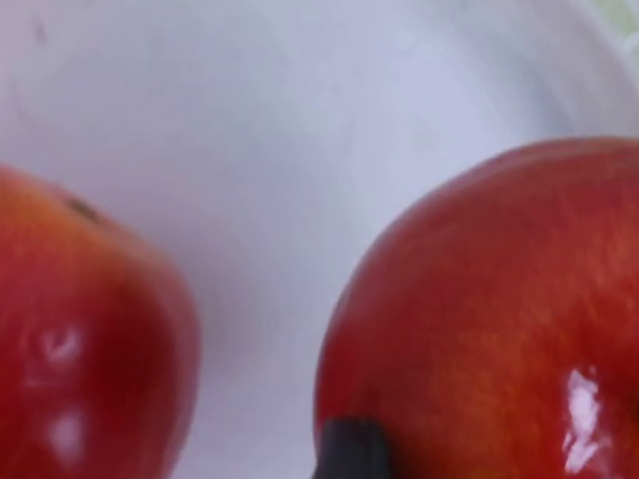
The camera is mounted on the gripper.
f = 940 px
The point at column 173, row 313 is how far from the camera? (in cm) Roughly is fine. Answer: Close to 19 centimetres.
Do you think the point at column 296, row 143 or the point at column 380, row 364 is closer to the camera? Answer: the point at column 380, row 364
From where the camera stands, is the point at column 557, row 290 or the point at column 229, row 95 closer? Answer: The point at column 557, row 290 sits closer.
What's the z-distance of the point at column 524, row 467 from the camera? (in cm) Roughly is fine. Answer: Depth: 10 centimetres.
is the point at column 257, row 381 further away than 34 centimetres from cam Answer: Nope.
